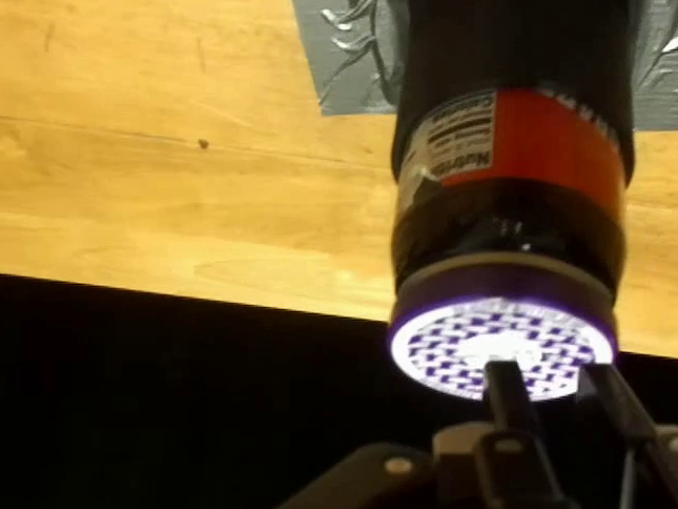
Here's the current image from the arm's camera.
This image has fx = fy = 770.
Can you tell how far the spot at (446, 255) is from the camera in centimetres? Round it. Leave out the unit. 20
Of the spot at (31, 97) and the spot at (214, 12), which has the smaller depth? spot at (214, 12)
depth of the spot at (315, 133)
Measure in centimetres. Round it. Leave out the unit. 35
Find the real distance, not the image one, between the spot at (533, 85) and the spot at (446, 255). Measure in centimetres. Round it. Leave out the unit. 6
For this image, is the camera closer to the spot at (21, 4) or not, when compared with the spot at (533, 85)? (Y/N) N
Distance of the spot at (333, 233) from the lens in centimetres? Round it. Leave out the unit. 41
How far is the spot at (333, 233) to the spot at (214, 12) in centimetres? Round it. Leave out the unit. 14
